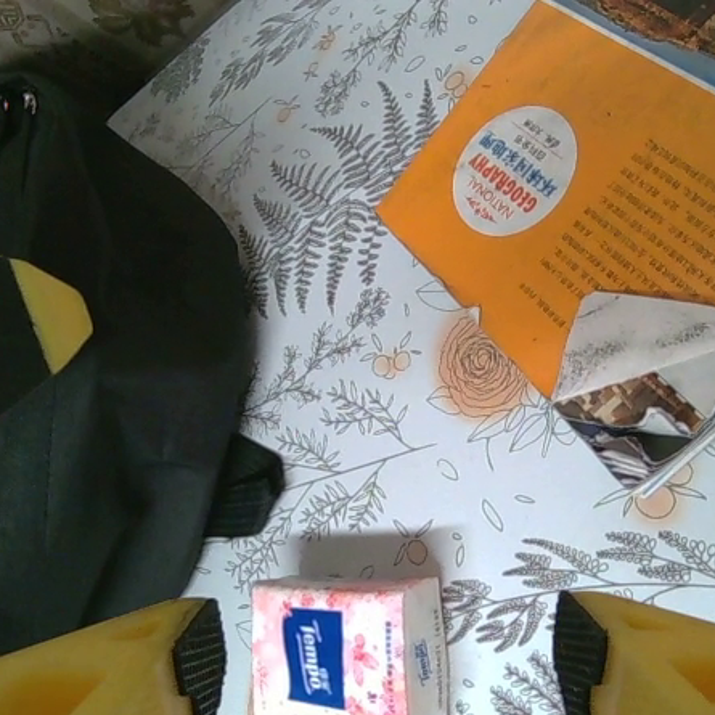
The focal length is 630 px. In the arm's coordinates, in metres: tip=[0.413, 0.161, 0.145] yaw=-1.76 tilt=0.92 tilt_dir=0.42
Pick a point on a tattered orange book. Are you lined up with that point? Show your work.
Tattered orange book: pixel (588, 169)
Where the gripper would land, going straight down: (638, 585)
Offset right in the picture ≈ 0.006 m, after correcting for the viewing angle (in raw pixels, the point is left of the landing spot)
Offset up in the picture ≈ 0.135 m
Picture right, in the arm's axes = (cos(yaw), sin(yaw)) = (cos(-1.76), sin(-1.76)) = (-0.188, -0.982)
Picture up, in the arm's axes = (-sin(yaw), cos(yaw)) = (0.982, -0.188)
Move = offset right × picture right + offset up × picture up = 0.006 × (-0.188, -0.982) + 0.135 × (0.982, -0.188) = (0.131, -0.031) m
New position = tip + move = (0.413, 0.161) + (0.131, -0.031) = (0.544, 0.130) m
Length of the move = √(0.131² + (-0.031)²) = 0.135 m
Lined up (within 0.02 m)? 0.135 ≥ 0.02, so no
